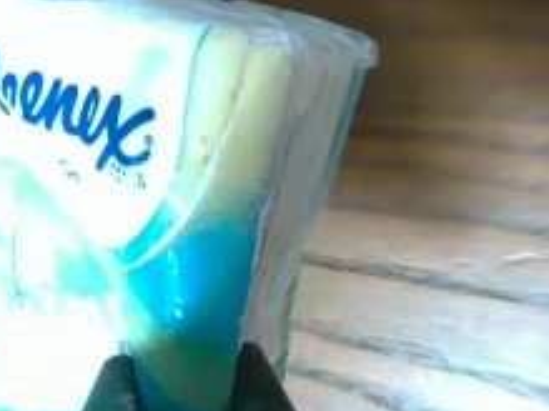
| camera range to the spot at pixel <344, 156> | 16 centimetres |
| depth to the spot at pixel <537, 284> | 15 centimetres |
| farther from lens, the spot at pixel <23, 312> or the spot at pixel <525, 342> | the spot at pixel <525, 342> |
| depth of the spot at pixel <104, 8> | 7 centimetres |
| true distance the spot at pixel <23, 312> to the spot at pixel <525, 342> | 9 centimetres |
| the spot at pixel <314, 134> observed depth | 8 centimetres |
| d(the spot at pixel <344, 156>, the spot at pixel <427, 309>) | 3 centimetres |
